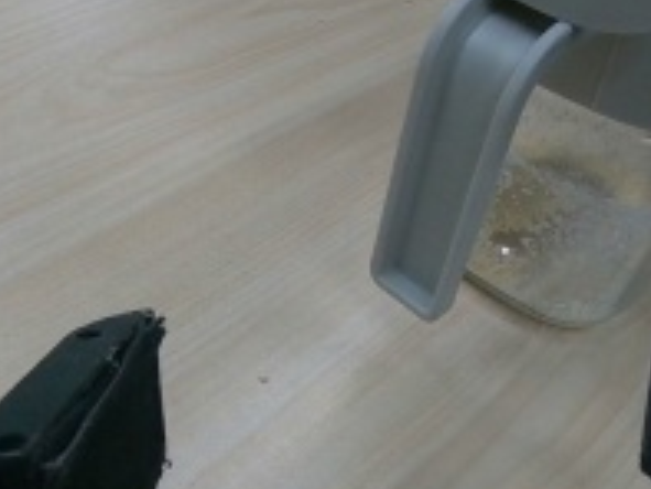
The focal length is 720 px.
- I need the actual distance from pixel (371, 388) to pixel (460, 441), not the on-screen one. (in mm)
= 26
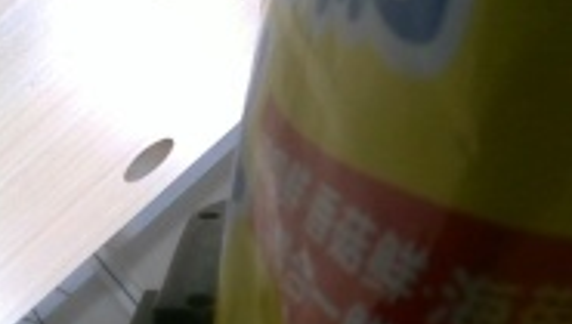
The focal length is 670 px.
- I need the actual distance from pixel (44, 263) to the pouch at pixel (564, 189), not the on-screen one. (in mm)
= 632
